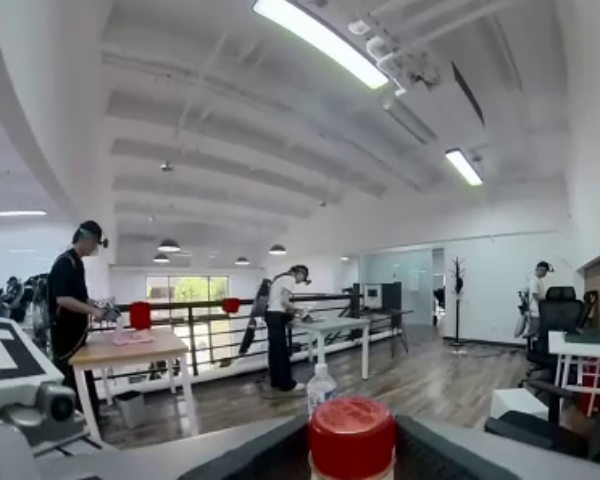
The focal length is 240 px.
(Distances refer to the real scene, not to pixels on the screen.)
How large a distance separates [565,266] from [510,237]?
1.123 metres

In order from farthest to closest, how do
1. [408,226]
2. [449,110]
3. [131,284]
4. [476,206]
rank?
[131,284], [408,226], [476,206], [449,110]

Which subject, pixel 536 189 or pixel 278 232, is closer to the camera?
pixel 536 189

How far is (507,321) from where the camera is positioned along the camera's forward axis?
3.209 metres

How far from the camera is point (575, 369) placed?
0.941 m

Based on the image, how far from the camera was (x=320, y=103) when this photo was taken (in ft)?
10.286

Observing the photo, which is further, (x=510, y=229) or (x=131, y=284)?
(x=131, y=284)

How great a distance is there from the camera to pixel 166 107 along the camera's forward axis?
3237 mm

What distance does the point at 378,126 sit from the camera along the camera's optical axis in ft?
11.513

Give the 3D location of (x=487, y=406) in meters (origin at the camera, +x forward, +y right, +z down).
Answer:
(1.448, 1.706, 1.489)

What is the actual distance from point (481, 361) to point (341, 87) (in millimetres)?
4273

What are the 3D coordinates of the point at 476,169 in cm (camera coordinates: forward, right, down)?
(305.8, 252.8, -118.1)

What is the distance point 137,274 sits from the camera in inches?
239.33

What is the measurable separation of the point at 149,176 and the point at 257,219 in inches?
112.50

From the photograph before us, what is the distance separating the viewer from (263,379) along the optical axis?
283.3 centimetres

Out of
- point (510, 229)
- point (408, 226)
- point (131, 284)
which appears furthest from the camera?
point (131, 284)

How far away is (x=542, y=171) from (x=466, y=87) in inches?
112.40

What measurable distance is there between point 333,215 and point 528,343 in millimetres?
5740

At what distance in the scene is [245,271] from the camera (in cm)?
618.9

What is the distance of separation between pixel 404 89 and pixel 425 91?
184 millimetres

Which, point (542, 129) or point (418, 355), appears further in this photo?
point (418, 355)

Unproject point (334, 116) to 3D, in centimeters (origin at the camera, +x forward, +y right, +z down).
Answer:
(338.0, 43.0, -175.6)

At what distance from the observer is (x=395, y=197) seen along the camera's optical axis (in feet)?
18.590
